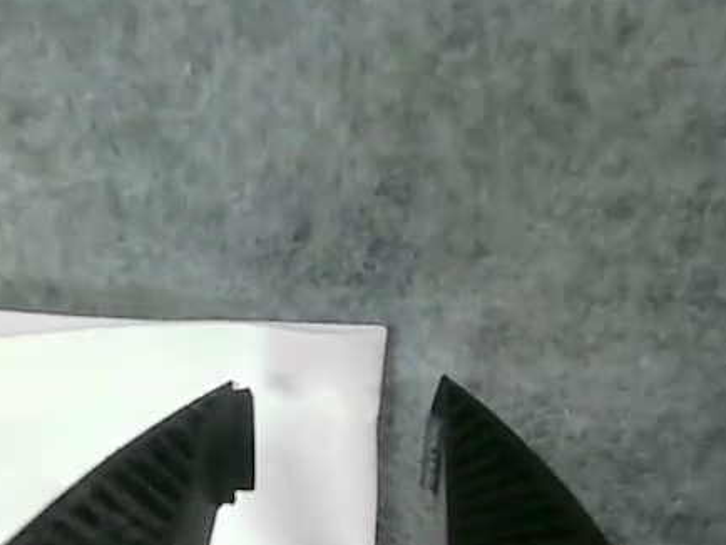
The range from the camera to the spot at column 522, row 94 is 11.8 cm.
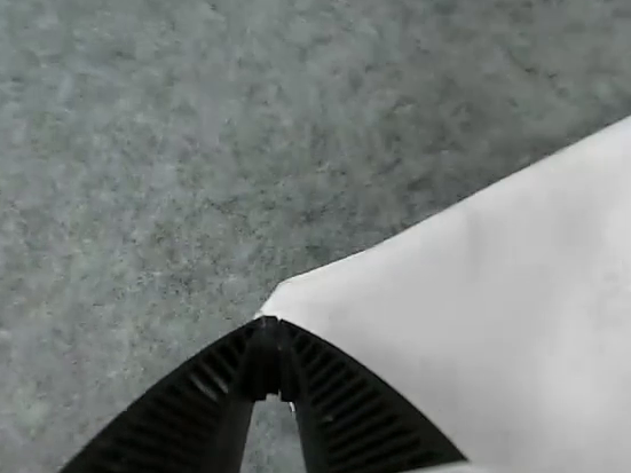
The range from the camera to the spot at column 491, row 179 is 17.8 cm.
